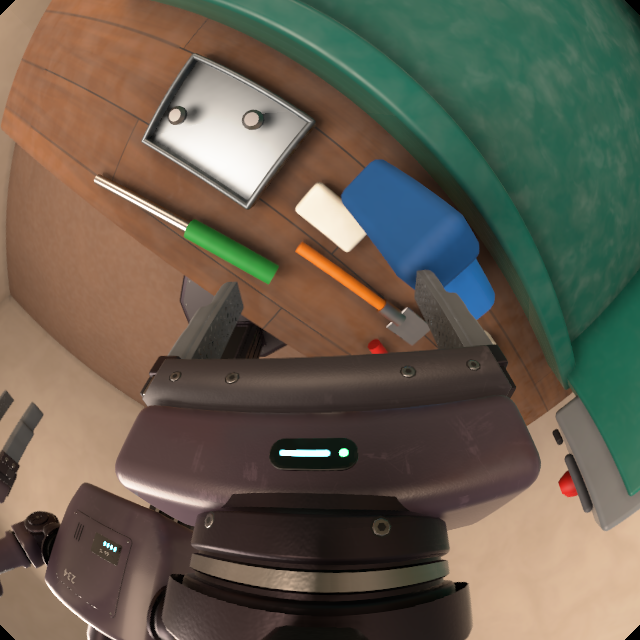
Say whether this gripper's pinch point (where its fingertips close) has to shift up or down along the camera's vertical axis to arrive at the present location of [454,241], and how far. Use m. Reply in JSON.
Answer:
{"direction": "up", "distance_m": 0.028}

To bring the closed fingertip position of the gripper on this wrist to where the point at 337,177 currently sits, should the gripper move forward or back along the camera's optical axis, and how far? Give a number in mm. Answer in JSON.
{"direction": "forward", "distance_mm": 118}

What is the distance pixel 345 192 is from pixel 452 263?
121mm

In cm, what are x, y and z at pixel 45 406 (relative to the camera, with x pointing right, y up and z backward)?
(-220.7, -69.5, -123.4)

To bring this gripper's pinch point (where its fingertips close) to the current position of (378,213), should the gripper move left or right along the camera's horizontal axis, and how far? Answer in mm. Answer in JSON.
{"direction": "right", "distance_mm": 39}

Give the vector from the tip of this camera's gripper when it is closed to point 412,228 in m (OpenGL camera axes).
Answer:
(0.054, 0.038, 0.008)

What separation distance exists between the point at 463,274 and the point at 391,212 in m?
0.084

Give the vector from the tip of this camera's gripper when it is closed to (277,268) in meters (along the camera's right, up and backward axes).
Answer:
(-0.058, 0.045, -0.165)

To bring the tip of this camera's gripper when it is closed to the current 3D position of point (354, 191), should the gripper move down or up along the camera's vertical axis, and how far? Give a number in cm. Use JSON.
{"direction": "up", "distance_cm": 9.2}

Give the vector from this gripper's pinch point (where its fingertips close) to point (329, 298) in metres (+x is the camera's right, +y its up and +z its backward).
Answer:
(0.009, 0.011, -0.213)

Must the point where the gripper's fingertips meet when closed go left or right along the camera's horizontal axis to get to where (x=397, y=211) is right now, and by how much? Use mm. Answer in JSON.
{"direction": "right", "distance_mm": 49}

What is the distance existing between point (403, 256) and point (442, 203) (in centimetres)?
4.5

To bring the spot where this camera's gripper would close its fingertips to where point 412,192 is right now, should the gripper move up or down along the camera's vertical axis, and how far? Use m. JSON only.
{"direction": "up", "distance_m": 0.069}

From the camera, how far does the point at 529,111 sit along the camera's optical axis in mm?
170

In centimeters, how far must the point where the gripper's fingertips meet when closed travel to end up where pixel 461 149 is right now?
17.8

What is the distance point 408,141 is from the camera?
0.698 feet

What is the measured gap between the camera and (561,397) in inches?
20.67

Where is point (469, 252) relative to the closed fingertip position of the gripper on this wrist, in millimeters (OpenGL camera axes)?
(93, 25, 12)

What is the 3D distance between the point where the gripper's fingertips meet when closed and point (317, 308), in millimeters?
224

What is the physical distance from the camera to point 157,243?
12.98 inches
